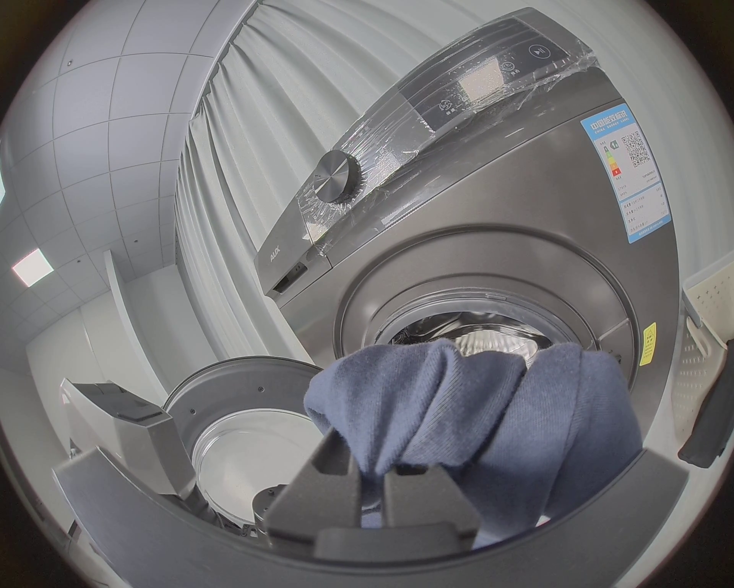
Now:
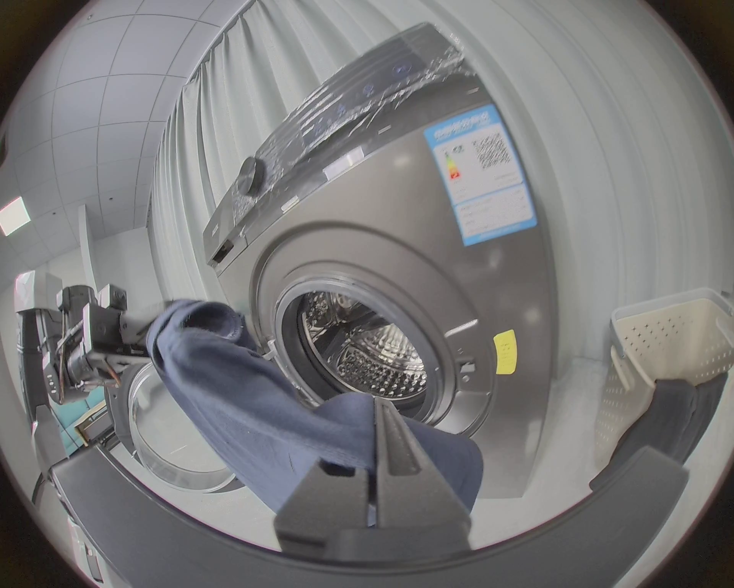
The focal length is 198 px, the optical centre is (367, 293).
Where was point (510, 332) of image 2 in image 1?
[654, 324]
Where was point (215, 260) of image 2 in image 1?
[276, 289]
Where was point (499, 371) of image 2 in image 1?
[641, 363]
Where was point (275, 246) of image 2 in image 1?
[379, 263]
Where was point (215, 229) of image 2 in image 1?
[275, 253]
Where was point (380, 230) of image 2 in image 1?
[545, 232]
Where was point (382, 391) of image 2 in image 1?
hidden
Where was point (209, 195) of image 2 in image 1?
[240, 225]
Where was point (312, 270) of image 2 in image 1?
[438, 288]
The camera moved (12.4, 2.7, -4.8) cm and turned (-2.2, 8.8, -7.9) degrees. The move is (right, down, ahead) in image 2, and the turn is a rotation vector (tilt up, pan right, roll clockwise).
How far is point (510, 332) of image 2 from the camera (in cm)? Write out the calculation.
In image 1: (654, 324)
Lens distortion: too large to triangulate
Depth: about 17.2 cm
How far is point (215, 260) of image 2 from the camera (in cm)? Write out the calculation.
In image 1: (276, 289)
Lens distortion: too large to triangulate
Depth: about 38.6 cm
